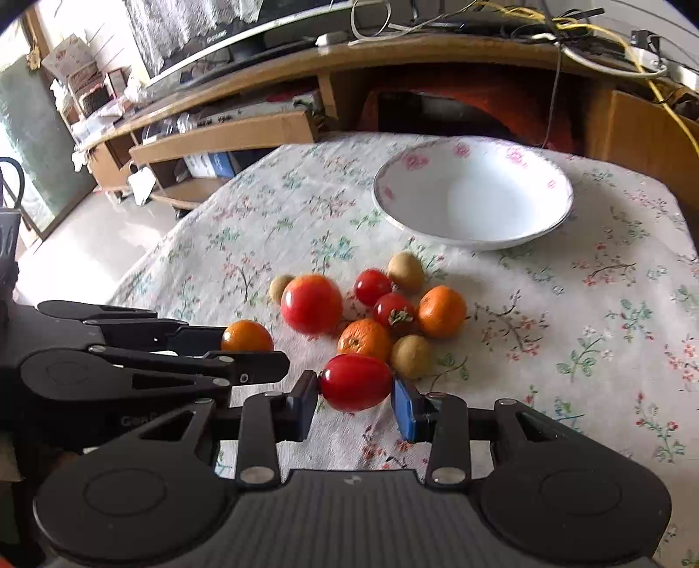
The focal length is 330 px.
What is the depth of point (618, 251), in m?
0.20
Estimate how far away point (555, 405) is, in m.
0.15
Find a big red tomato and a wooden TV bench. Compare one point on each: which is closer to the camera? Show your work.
Big red tomato: at (311, 303), depth ≈ 20.5 cm
Wooden TV bench: at (393, 53), depth ≈ 31.8 cm
Depths: 20.5 < 31.8
Answer: big red tomato
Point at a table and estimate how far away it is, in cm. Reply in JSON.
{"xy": [590, 306], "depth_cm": 18.5}
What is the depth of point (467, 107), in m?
0.41
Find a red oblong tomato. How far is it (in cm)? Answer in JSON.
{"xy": [356, 382], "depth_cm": 12.9}
